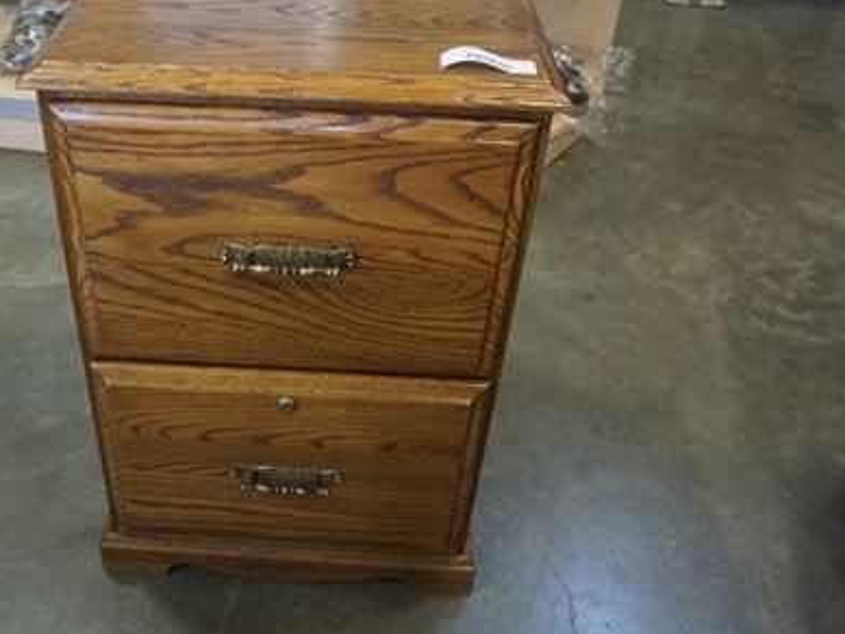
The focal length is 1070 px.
In this image, the depth of the wooden cabinet top is roughly 1.09 m.
The distance from the camera to the cabinet base trim comes out to 1.38 m.
In this image, the depth of the spot at pixel (585, 604) is roughly 1.43 m.
Measured in 3D, the distance from the oak filing cabinet at (296, 229) to the lower drawer at (292, 454) is 0.33 m.
The z-distance from the camera to the upper drawer at (289, 233) is 1.05 m.
Relative to the camera, the lower drawer at (292, 454) sits at a depth of 1.25 m.
Of the oak filing cabinet at (296, 229) and the spot at pixel (806, 602), the lower depth value goes to the oak filing cabinet at (296, 229).
The estimated distance from the upper drawer at (289, 233) to the white price tag at (485, 59) is 0.25 m.
